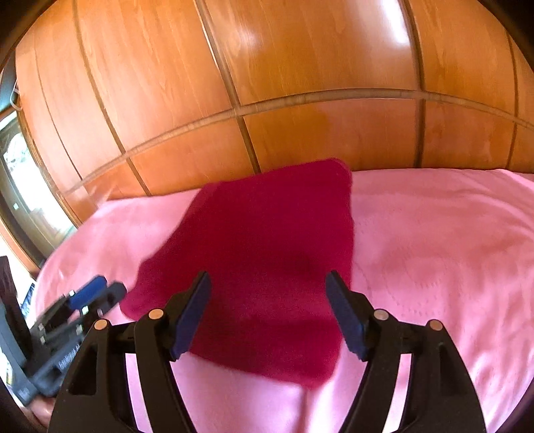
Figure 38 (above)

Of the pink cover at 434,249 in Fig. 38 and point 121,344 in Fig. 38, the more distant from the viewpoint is the pink cover at 434,249 in Fig. 38.
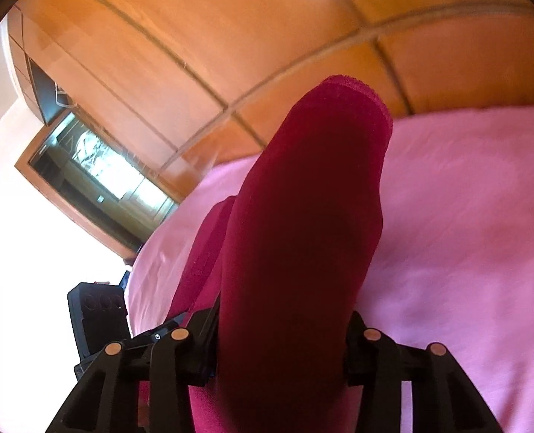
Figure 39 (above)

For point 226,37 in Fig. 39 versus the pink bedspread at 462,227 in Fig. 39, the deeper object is point 226,37 in Fig. 39.
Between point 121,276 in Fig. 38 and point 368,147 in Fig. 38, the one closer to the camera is point 121,276 in Fig. 38.
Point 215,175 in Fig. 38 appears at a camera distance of 511 millimeters.
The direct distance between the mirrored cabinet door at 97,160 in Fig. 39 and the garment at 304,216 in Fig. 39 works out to 4414 millimeters.
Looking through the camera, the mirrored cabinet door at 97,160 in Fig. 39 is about 3190 millimeters away.
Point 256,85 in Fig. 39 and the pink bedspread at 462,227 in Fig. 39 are 468 millimeters apart.
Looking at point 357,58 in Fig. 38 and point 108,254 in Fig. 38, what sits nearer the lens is point 357,58 in Fig. 38.
